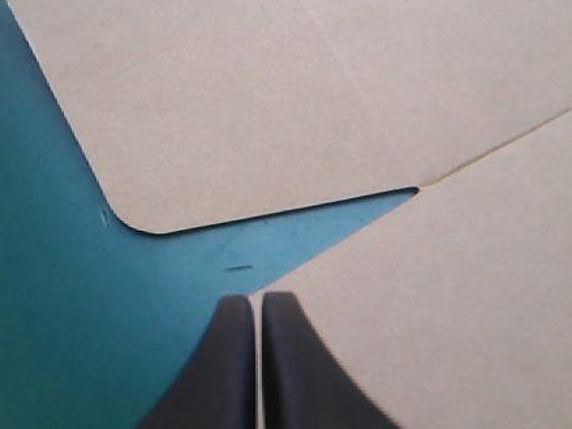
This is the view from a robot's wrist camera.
How far back from the lens is the surface at (502, 67)?
=> Depth: 24.7 centimetres.
For this image, determine the depth of the surface at (330, 421).
=> Depth: 7.8 centimetres.
In the actual world, the surface at (463, 171) is how far from the surface at (100, 58)?
=> approx 14.3 centimetres
